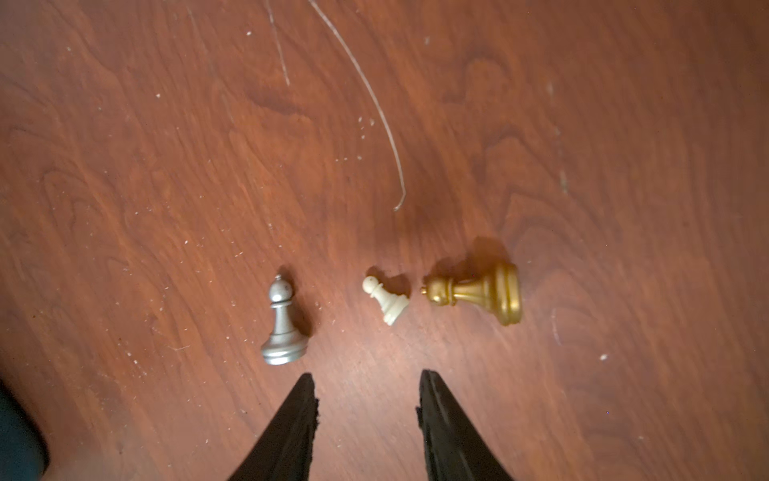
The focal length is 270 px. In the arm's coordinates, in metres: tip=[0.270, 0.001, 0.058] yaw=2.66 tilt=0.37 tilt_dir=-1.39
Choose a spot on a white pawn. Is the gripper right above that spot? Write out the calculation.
White pawn: pixel (393, 303)
Going straight down, the gripper lands at: (395, 323)
Offset right in the picture ≈ 0.001 m
Offset up in the picture ≈ 0.015 m
Picture right, in the arm's axes = (cos(yaw), sin(yaw)) = (cos(2.66), sin(2.66)) = (-0.886, 0.463)
Picture up, in the arm's axes = (-sin(yaw), cos(yaw)) = (-0.463, -0.886)
Move = offset right × picture right + offset up × picture up = 0.001 × (-0.886, 0.463) + 0.015 × (-0.463, -0.886) = (-0.008, -0.013) m
New position = tip + move = (0.270, 0.001) + (-0.008, -0.013) = (0.262, -0.012) m
Length of the move = √((-0.008)² + (-0.013)²) = 0.015 m
Lined up (within 0.02 m)? 0.015 < 0.02, so yes
